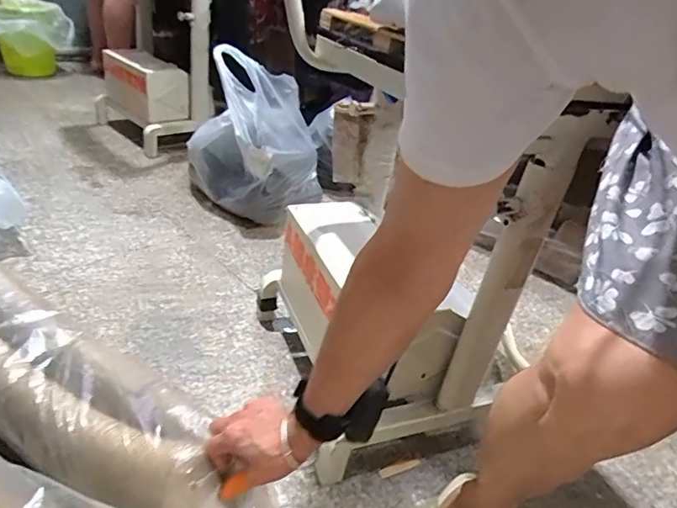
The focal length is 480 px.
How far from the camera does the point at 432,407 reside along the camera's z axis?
67.7 cm

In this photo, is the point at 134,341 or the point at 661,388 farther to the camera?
the point at 134,341

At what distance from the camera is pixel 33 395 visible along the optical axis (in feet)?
1.816

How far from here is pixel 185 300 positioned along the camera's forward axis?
3.102ft

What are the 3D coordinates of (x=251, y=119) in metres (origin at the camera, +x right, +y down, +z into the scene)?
(-0.205, -0.317, 1.111)

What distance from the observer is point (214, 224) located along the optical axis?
1197mm

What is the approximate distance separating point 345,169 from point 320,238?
0.173 metres

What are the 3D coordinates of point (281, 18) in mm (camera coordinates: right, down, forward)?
(-214, -873, 1755)

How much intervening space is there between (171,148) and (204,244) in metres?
0.591

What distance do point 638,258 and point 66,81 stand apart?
7.252 ft

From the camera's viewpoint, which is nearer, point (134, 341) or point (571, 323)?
point (571, 323)

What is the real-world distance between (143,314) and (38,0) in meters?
1.741

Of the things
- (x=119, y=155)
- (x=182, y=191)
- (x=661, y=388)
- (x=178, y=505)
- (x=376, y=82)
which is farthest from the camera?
(x=119, y=155)

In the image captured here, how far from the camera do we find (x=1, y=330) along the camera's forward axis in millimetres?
628

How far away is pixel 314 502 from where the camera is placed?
0.636 metres

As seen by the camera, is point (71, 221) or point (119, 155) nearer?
point (71, 221)

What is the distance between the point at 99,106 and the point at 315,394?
1.686 metres

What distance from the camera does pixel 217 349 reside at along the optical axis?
2.769 ft

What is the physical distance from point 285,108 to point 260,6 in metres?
0.543

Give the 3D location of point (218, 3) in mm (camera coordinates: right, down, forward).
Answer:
(-374, -775, 1462)

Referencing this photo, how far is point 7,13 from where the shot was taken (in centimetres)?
185.0

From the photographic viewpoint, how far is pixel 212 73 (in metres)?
1.593

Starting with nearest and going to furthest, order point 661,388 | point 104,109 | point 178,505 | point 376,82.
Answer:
1. point 661,388
2. point 178,505
3. point 376,82
4. point 104,109
